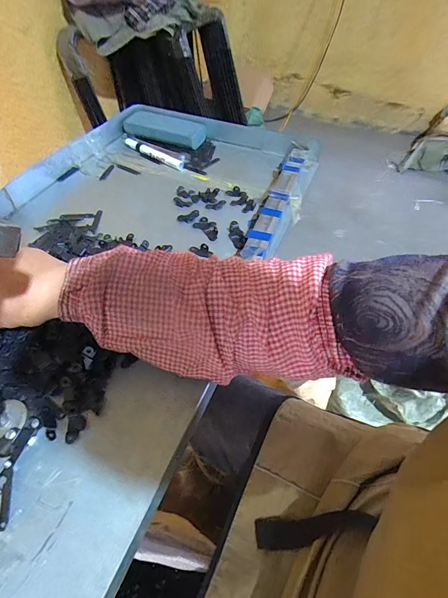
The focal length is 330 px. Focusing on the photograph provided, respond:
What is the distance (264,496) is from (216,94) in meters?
1.788

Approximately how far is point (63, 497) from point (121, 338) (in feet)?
0.450

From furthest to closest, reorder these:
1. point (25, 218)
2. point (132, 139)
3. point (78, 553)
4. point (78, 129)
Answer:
point (78, 129) → point (132, 139) → point (25, 218) → point (78, 553)

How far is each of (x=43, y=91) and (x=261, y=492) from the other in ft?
4.869

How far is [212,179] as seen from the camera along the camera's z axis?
1.923ft

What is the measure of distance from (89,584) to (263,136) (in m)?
0.663

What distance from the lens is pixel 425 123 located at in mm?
2294

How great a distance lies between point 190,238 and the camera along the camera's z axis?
0.480 metres

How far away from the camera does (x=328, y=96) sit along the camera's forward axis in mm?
2367

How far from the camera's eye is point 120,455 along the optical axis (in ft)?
0.973

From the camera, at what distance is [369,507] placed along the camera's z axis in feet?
1.206

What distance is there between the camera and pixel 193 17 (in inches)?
49.83

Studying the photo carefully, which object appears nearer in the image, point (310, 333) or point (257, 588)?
point (310, 333)

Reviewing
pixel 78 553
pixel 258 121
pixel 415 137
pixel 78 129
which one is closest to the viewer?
pixel 78 553

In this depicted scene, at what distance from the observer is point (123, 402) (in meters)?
0.329

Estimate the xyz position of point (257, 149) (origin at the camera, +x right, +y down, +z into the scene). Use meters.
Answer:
(0.065, -0.287, 0.641)

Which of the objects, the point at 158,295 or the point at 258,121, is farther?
the point at 258,121

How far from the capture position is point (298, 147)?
597 millimetres

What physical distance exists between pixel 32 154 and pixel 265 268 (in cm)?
136.5

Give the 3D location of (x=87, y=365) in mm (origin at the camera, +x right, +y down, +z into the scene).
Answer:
(-140, 68, 342)

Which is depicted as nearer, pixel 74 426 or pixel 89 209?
pixel 74 426

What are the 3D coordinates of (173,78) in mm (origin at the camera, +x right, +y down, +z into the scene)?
(-206, -895, 1353)

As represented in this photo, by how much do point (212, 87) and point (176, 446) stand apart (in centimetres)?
179.7
